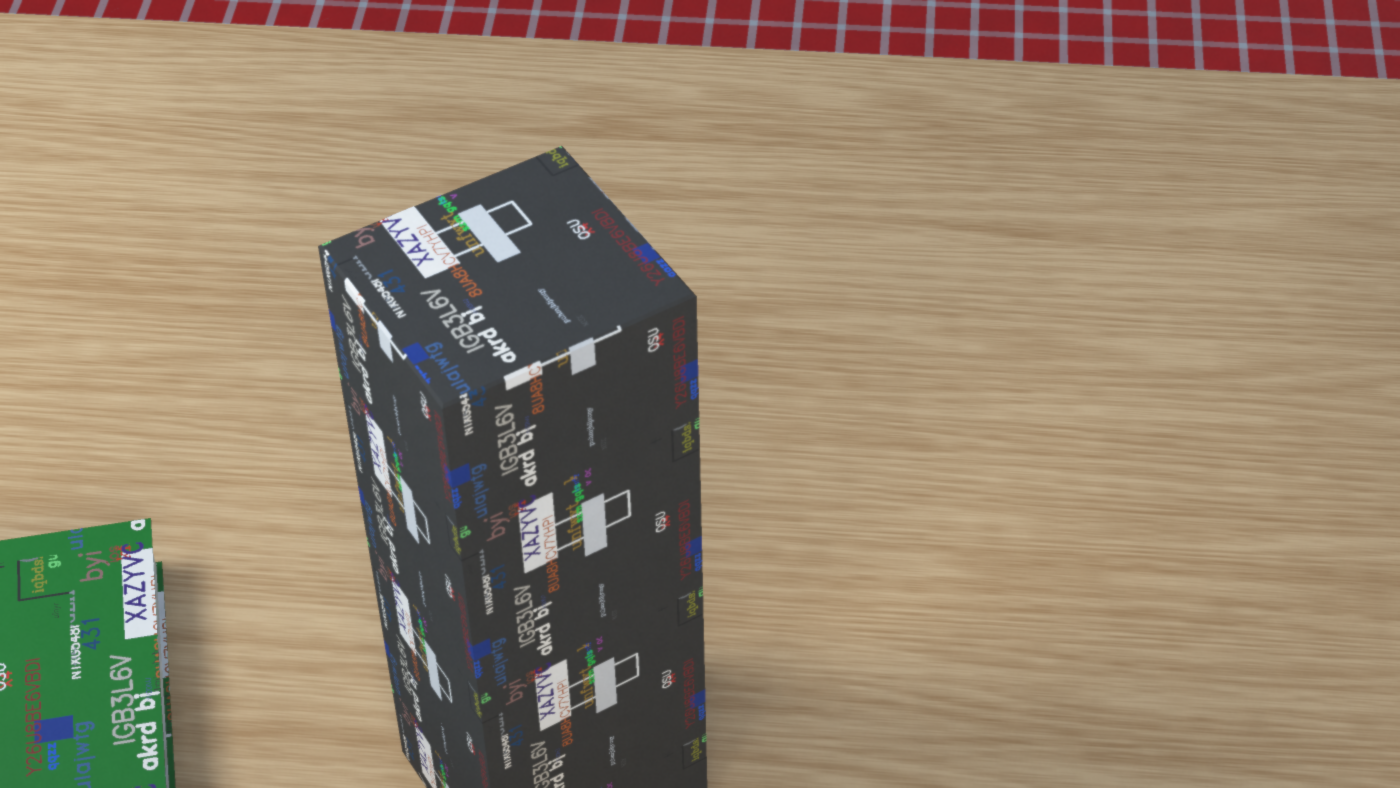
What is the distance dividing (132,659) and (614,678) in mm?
179

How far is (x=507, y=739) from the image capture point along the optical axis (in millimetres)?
732

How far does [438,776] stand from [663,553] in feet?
0.428

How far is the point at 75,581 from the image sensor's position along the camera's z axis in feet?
2.790

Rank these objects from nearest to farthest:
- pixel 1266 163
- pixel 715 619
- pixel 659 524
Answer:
pixel 659 524 < pixel 715 619 < pixel 1266 163

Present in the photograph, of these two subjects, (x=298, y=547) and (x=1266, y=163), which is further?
(x=1266, y=163)

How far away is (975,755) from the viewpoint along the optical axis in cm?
82.6

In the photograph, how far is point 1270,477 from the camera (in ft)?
2.971

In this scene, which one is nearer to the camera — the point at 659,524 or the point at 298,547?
the point at 659,524

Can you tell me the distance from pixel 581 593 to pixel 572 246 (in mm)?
102

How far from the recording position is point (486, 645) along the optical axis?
0.698 meters

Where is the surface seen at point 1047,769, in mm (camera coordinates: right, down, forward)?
(111, 120, 822)

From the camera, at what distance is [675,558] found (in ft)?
2.365

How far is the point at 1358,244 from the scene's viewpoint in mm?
987

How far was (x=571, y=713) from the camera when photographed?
0.741 metres

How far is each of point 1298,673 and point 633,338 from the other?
1.012 ft

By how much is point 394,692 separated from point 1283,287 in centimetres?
38.0

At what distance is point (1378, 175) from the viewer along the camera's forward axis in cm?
101.4

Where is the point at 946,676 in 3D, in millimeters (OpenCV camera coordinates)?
(81, 93, 848)

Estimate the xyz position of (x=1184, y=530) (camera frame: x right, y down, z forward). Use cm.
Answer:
(16.7, 4.7, 88.9)

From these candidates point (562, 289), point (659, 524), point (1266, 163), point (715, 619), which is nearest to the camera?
point (562, 289)

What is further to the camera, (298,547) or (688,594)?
(298,547)

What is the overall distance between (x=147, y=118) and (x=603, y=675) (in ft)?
1.361
